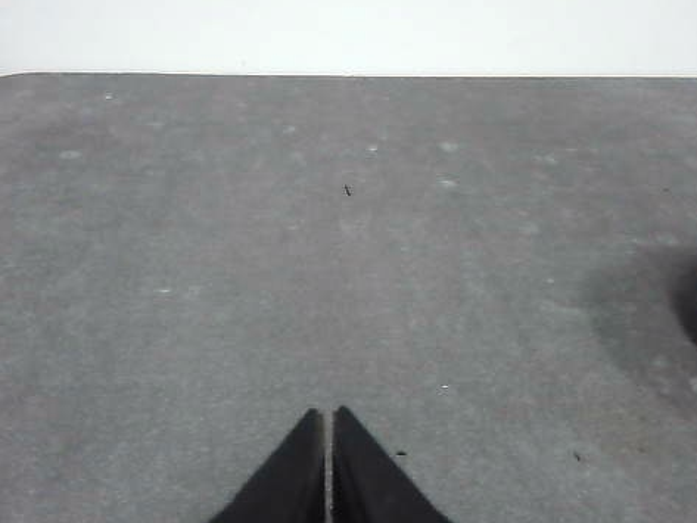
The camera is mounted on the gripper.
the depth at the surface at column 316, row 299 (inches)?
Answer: It's about 14.3 in away.
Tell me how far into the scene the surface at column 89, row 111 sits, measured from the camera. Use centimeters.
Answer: Looks like 59.1 cm.
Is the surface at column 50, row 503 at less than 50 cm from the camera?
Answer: yes
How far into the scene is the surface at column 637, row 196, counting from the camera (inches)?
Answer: It's 19.5 in away.
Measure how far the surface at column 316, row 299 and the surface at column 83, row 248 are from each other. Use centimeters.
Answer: approx 14.7 cm
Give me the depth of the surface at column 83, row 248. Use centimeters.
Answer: Close to 39.6 cm.
